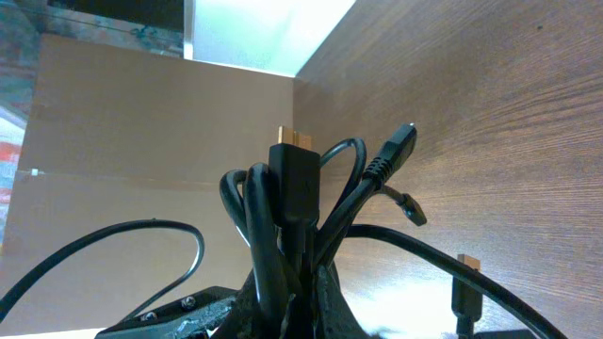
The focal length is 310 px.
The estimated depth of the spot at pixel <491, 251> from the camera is 36.4 centimeters.
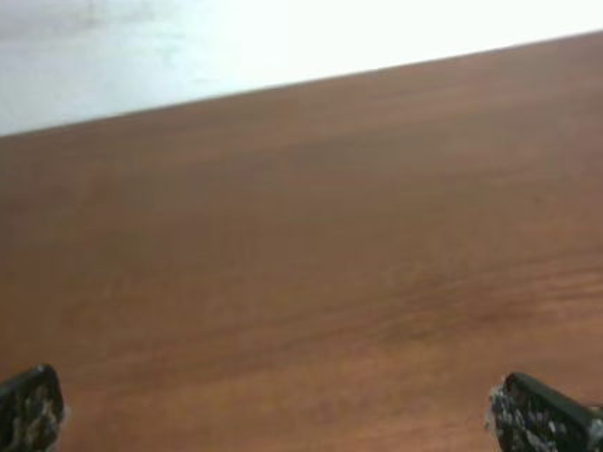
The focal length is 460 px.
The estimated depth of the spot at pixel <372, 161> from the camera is 48.0 centimeters.
